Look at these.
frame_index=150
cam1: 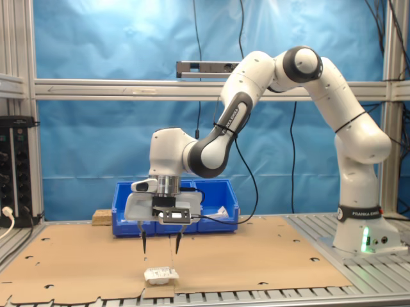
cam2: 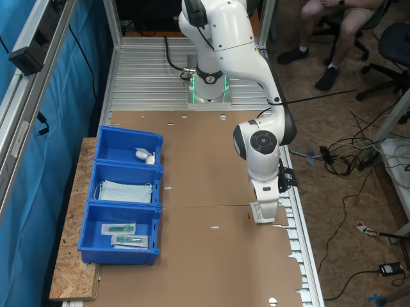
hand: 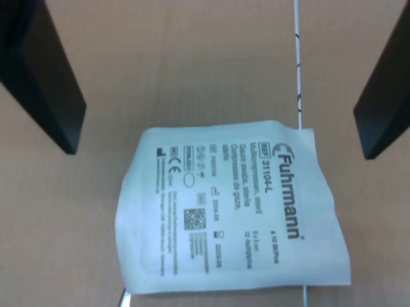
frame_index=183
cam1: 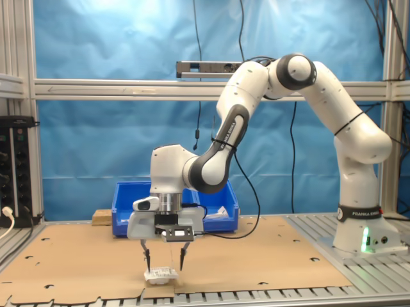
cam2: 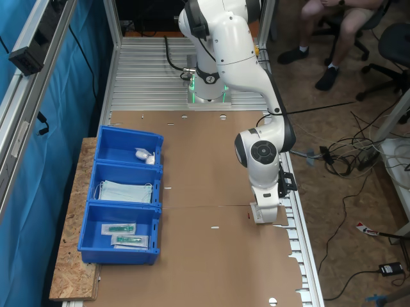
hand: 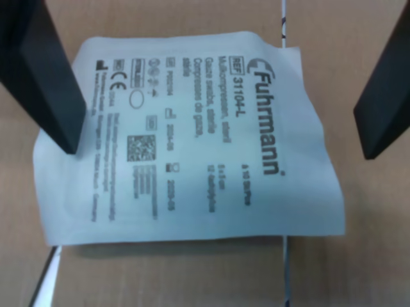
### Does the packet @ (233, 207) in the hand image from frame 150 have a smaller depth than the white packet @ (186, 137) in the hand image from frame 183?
no

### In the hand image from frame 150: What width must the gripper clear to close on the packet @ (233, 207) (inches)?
3.5

